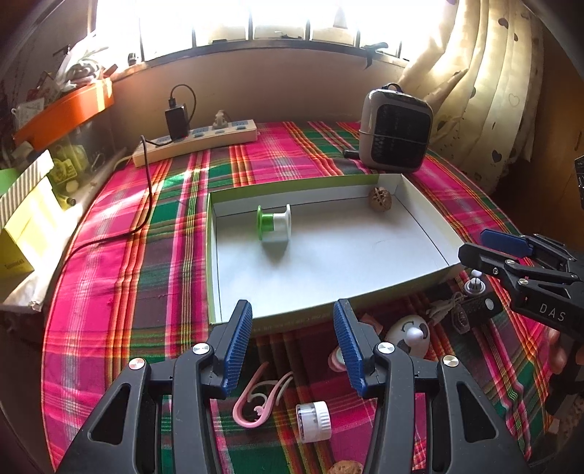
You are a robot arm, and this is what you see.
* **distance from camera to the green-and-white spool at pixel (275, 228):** 21cm.
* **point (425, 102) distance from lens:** 25cm.
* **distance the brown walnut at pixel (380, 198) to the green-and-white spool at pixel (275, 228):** 13cm.
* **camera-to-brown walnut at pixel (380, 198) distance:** 24cm.
